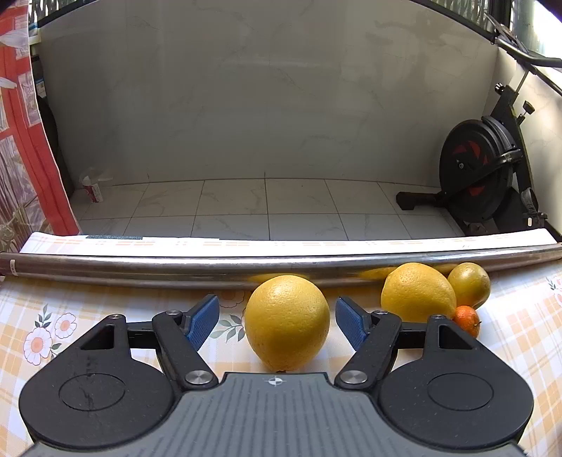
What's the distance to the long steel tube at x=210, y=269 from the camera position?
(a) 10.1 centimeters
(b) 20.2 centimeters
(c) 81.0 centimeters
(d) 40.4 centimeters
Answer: (b)
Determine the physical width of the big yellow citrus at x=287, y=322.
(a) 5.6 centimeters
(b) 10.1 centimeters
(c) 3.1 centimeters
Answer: (a)
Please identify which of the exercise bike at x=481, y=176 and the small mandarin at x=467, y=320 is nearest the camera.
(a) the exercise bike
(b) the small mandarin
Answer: (b)
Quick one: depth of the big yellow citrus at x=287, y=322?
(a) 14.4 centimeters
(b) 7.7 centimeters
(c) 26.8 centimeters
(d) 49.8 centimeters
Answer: (a)
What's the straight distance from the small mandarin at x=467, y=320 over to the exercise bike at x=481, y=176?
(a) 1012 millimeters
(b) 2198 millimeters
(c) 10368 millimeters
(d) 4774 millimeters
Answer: (a)
